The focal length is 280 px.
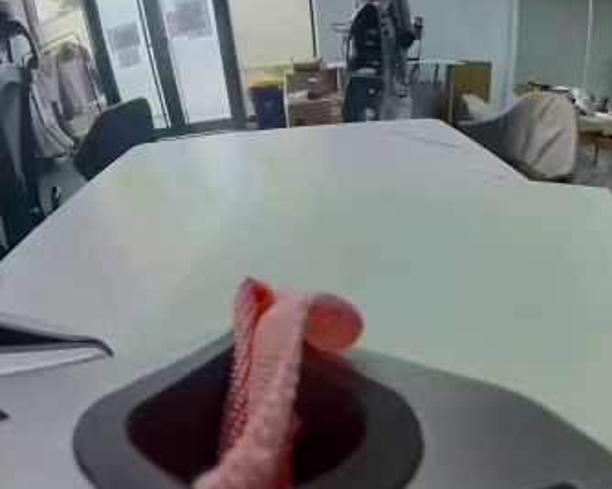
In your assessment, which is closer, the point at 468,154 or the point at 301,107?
the point at 468,154

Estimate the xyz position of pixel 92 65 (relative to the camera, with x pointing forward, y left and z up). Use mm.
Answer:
(2199, 2461, 2055)

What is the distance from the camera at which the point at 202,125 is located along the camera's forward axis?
2.999 meters

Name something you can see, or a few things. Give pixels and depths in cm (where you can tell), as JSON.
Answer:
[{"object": "board", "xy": [488, 251], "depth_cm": 24.5}, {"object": "cloth", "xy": [268, 387]}]

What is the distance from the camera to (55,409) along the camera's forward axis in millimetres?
131

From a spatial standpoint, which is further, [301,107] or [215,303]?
[301,107]

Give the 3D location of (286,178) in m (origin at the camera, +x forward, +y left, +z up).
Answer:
(0.374, 0.025, 0.090)

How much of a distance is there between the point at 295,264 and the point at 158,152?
17.01 inches

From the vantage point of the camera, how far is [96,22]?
1.959 metres

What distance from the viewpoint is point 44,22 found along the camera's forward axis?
5.846 feet

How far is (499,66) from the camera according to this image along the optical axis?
263.2 centimetres

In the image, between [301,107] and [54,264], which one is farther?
[301,107]

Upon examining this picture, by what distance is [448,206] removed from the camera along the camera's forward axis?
306mm

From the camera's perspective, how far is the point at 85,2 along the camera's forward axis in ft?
5.758

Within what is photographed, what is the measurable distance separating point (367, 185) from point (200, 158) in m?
0.298

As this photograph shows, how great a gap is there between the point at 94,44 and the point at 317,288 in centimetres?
383.1

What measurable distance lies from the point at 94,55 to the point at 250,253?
3757 millimetres

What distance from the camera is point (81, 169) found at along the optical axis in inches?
32.92
